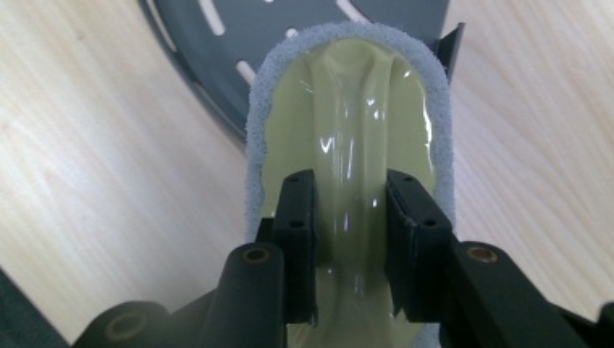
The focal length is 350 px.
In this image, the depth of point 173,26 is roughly 9.3in.
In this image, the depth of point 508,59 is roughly 9.5in.
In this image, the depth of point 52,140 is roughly 9.8in.
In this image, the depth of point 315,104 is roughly 3.8in.
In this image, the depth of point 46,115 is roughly 9.7in.
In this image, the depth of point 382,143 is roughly 3.7in.
